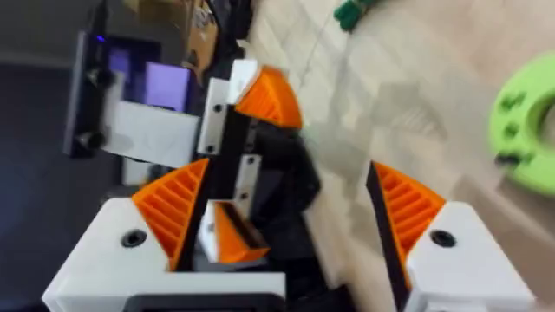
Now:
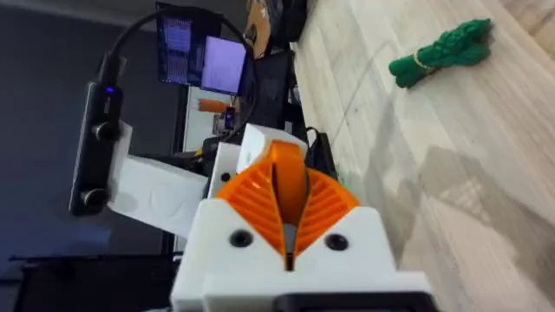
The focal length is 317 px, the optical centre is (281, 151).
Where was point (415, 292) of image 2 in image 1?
on the gripper
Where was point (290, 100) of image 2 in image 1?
hidden
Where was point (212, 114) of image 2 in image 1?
hidden
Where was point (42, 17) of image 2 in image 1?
out of view
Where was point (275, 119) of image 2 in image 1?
hidden
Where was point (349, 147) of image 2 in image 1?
[308, 103]
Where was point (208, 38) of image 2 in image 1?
[148, 64]
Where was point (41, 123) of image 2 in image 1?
out of view
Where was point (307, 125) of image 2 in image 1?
hidden
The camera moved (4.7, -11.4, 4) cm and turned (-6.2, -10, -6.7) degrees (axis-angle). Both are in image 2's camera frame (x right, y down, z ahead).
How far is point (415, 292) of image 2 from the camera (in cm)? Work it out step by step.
In image 1: it moves with the camera, so can't triangulate
Estimated depth ≈ 9.1 cm
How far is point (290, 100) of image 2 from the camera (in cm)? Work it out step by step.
In image 1: hidden, so can't triangulate
Estimated depth ≈ 75.7 cm
